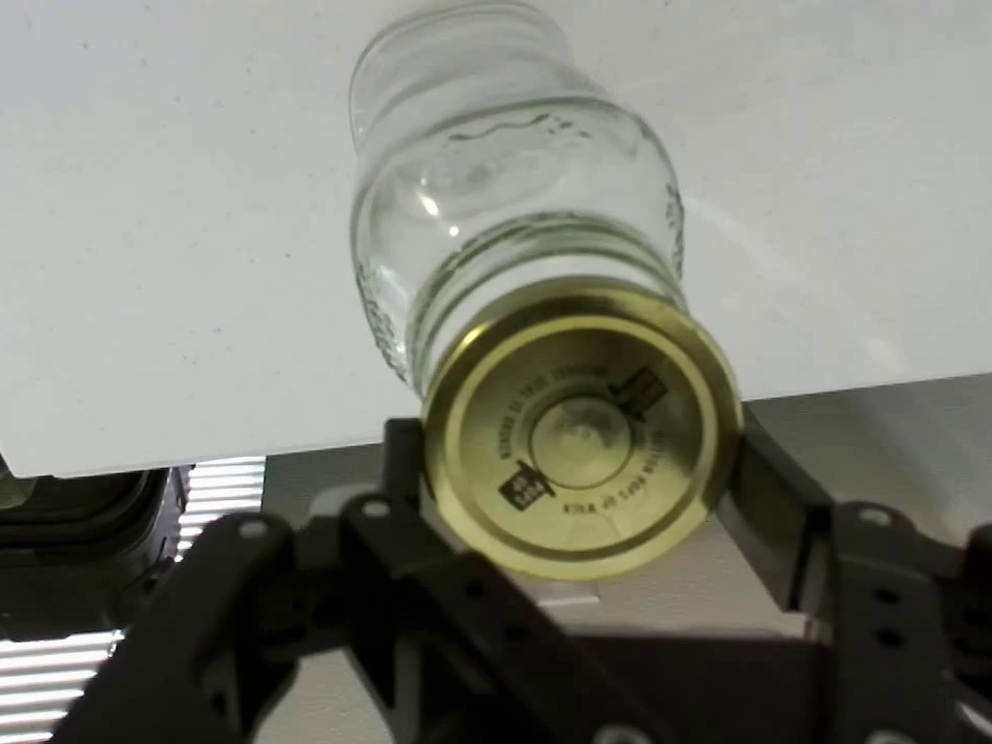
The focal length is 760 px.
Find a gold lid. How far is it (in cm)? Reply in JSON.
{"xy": [581, 409], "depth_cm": 15.6}
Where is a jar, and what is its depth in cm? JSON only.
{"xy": [517, 230], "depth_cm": 17.6}
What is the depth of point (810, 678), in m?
0.09
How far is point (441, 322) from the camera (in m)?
0.17
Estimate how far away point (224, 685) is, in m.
0.09
